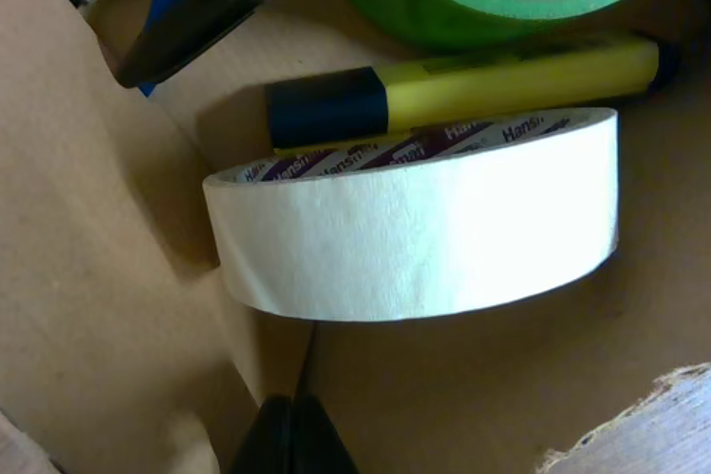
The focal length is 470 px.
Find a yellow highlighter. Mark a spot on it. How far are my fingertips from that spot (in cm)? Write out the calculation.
Where the fingertips would meet: at (293, 418), depth ~ 9.5 cm
Yellow highlighter: at (370, 102), depth ~ 12.9 cm
Ahead = object depth - fingertip depth = 12.9 - 9.5 = 3.4 cm
Right of the fingertips ~ 2.1 cm
Down from the fingertips ~ -7.4 cm
Distance = sqrt(ahead**2 + right**2 + down**2) = sqrt(3.4**2 + 2.1**2 + (-7.4)**2) = 8.4 cm
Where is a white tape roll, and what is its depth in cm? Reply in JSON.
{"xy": [439, 223], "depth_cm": 7.7}
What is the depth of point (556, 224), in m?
0.078
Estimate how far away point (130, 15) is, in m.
0.137
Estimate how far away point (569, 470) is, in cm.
19.4
